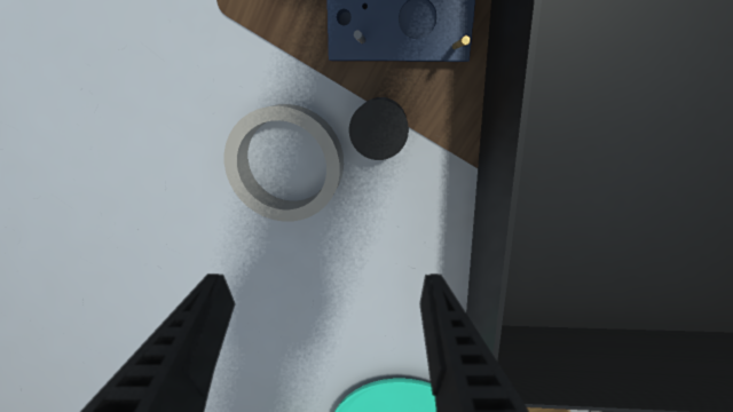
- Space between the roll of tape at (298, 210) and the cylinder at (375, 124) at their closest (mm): 16
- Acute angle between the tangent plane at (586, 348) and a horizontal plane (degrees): 90
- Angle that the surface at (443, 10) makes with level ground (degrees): 0
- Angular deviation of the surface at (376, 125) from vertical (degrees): 90
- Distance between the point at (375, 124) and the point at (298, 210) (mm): 102
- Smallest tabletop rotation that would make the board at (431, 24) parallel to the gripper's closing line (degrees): 0
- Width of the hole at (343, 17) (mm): 11
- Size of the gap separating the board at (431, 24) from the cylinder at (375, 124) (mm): 27
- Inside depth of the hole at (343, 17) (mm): 14
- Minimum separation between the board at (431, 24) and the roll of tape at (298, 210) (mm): 43
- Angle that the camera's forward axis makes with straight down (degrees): 20
